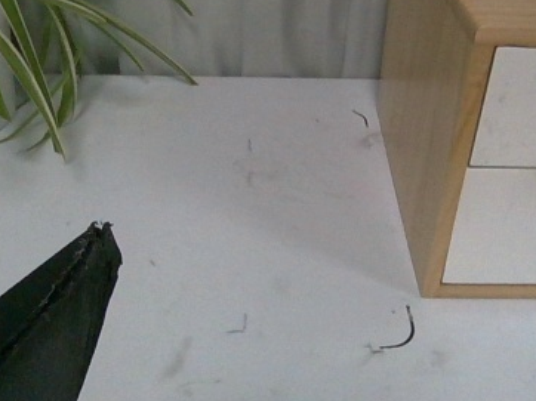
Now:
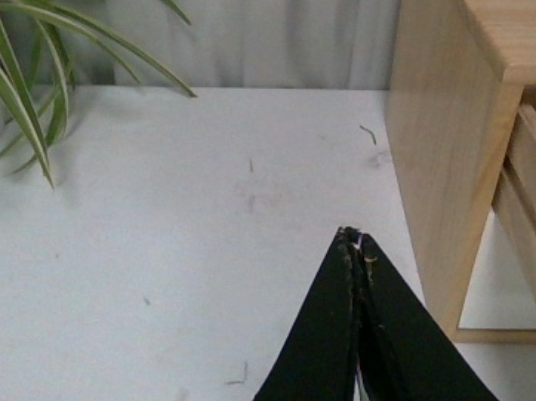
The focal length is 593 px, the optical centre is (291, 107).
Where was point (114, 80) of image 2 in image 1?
[119, 69]
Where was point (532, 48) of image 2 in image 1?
[502, 15]
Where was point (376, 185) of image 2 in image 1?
[368, 163]
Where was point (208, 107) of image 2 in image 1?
[208, 94]
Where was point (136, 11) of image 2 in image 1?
[141, 2]
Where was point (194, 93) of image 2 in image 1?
[195, 81]
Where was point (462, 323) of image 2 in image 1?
[446, 277]
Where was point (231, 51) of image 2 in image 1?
[231, 41]
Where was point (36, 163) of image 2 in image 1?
[47, 141]
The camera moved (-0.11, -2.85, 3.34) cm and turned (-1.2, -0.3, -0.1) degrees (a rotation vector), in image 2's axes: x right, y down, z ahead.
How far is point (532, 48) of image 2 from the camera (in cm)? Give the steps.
In image 1: (502, 15)
Lens distortion: small
Corrected for the turn = (502, 15) rotated by (1.2, 0.3, 0.1) degrees = (506, 2)
Parallax in y = 2 - 48 = -46 px
Pixels from centre = 2 - 107 = -105 px
Depth = (focal length * move down - pixels from centre * move ahead) / parallax = (593 * (-2.85) - (-105) * 3.34) / (-46) = (-1690.05 - (-350.7)) / (-46) = -1339.35 / (-46) = 29.1 cm
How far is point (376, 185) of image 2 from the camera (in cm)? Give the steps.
In image 1: (368, 163)
Lens distortion: small
Corrected for the turn = (368, 163) rotated by (1.2, 0.3, 0.1) degrees = (371, 151)
Parallax in y = 151 - 185 = -34 px
Pixels from centre = 151 - 107 = 44 px
Depth = (focal length * move down - pixels from centre * move ahead) / parallax = (593 * (-2.85) - 44 * 3.34) / (-34) = (-1690.05 - 146.96) / (-34) = -1837.01 / (-34) = 54.0 cm
